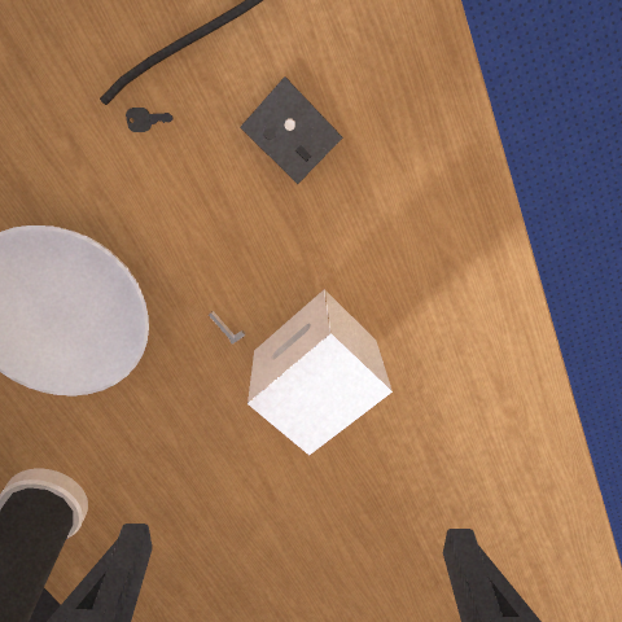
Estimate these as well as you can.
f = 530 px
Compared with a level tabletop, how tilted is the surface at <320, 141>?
0°
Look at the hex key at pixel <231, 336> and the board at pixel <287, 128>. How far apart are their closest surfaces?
5 inches
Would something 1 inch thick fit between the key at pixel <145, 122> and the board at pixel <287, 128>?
yes
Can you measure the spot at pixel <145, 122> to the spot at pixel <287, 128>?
4 inches
